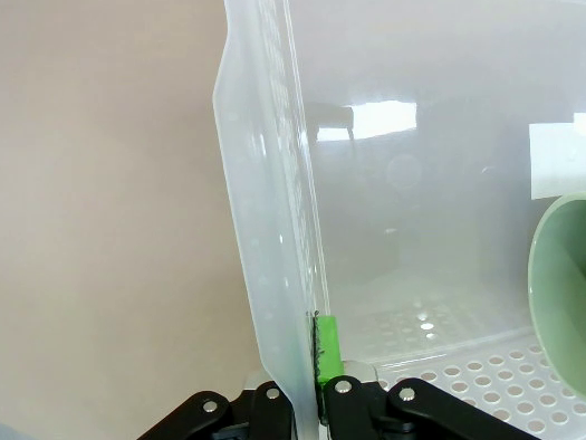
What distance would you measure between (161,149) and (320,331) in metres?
0.145

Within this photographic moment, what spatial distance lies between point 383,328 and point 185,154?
0.149 m

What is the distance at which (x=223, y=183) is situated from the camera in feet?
0.717

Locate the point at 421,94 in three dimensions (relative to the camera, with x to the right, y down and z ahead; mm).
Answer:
(63, -62, 187)

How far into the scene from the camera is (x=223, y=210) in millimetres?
222

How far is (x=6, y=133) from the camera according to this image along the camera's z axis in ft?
0.787

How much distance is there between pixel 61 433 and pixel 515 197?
0.424 meters

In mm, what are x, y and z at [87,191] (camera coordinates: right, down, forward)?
(-132, -18, 236)

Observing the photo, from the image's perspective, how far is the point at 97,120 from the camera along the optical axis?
0.223 m

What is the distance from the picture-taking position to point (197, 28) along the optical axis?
200 mm

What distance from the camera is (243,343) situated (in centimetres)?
24.1

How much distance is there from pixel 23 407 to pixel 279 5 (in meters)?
0.419

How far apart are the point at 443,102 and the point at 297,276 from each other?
134mm

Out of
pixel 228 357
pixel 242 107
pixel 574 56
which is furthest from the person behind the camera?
pixel 228 357

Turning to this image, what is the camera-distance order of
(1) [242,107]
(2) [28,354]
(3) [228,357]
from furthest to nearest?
(2) [28,354], (3) [228,357], (1) [242,107]

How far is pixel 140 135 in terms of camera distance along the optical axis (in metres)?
0.221

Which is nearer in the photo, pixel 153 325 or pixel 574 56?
pixel 574 56

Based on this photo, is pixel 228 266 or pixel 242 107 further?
pixel 228 266

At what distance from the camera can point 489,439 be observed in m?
0.075

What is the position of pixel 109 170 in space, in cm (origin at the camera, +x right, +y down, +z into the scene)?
(-11.2, -3.0, 23.0)

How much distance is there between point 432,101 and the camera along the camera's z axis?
0.187 metres

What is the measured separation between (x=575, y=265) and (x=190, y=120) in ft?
0.733

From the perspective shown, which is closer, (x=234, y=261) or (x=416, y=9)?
(x=416, y=9)
